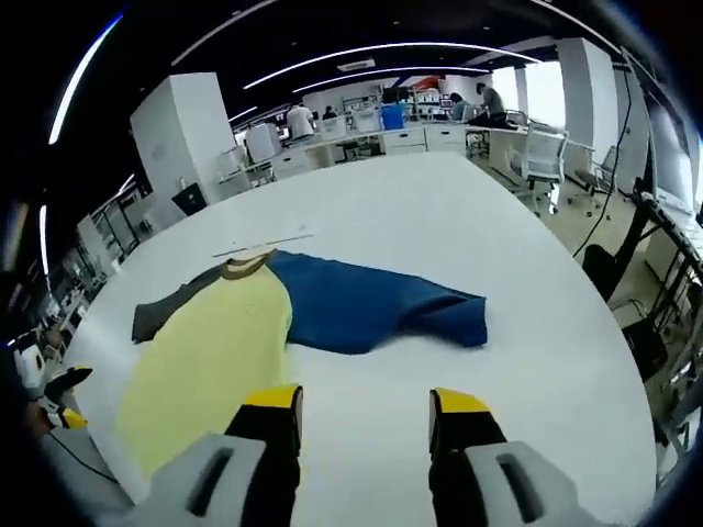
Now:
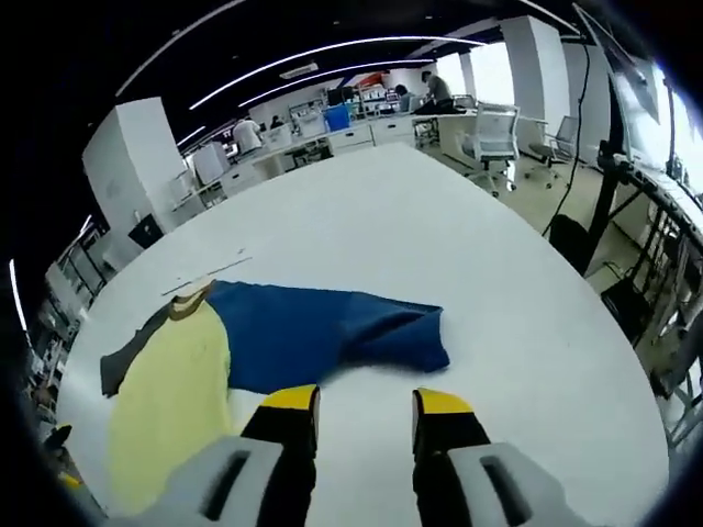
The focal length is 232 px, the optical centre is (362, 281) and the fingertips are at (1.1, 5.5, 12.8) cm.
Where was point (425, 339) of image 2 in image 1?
[470, 320]
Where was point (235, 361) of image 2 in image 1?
[296, 320]
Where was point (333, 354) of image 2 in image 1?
[390, 322]
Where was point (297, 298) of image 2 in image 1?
[359, 274]
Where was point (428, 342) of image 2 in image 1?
[473, 322]
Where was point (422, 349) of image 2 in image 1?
[466, 328]
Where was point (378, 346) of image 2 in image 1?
[429, 320]
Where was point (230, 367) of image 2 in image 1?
[290, 324]
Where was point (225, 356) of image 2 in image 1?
[287, 314]
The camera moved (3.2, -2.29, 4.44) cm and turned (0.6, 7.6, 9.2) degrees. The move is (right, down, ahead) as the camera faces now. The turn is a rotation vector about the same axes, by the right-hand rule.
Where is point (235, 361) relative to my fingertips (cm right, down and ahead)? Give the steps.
In image 1: (296, 320)
Lens distortion: too large to triangulate
Depth by eye ~ 22.2 cm
Right of the camera ~ -14.3 cm
Down from the camera ~ 9.0 cm
Offset = (right, down, depth) - fingertips = (-14.3, 9.0, 22.2) - (1.1, 5.5, 12.8) = (-15.4, 3.5, 9.4) cm
Between the fingers? no
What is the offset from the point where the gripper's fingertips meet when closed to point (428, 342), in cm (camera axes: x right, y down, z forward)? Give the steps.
In image 1: (473, 322)
Lens distortion: small
Corrected for the turn = (473, 322) rotated by (-0.6, -7.6, -9.2) degrees = (442, 307)
Shift in y = 307 - 342 = -35 px
Pixels from centre = 307 - 281 = 26 px
Depth = (focal length * move down - pixels from centre * move ahead) / shift = (232 * (-2.29) - 26 * 4.44) / (-35) = (-531.28 - 115.44) / (-35) = -646.72 / (-35) = 18.5 cm
Right of the camera ~ 5.6 cm
Down from the camera ~ 5.1 cm
Offset = (right, down, depth) - fingertips = (5.6, 5.1, 18.5) - (1.1, 5.5, 12.8) = (4.5, -0.4, 5.7) cm
Between the fingers? no
